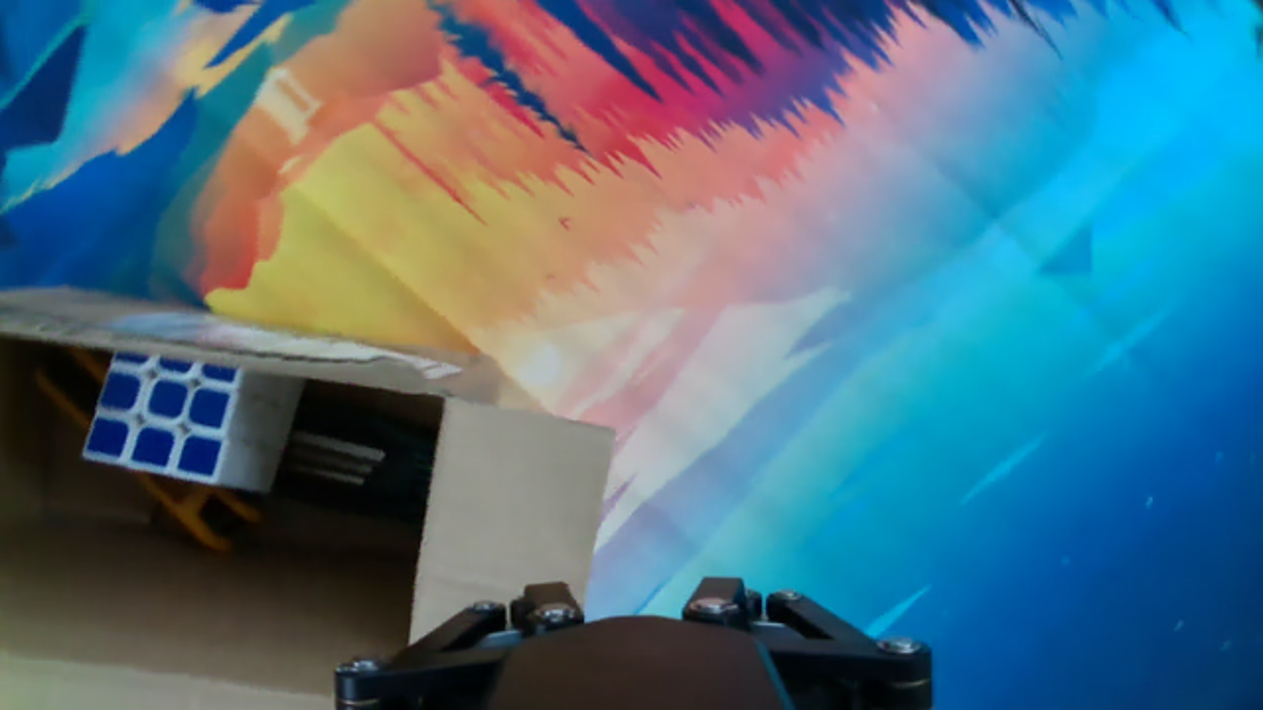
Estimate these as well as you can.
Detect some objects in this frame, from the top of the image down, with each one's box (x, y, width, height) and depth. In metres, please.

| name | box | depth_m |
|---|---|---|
| cardboard box | [0, 290, 614, 420] | 0.335 |
| orange plastic object | [36, 349, 226, 203] | 0.408 |
| blue and white puzzle cube | [83, 353, 221, 140] | 0.350 |
| black object | [272, 398, 164, 127] | 0.410 |

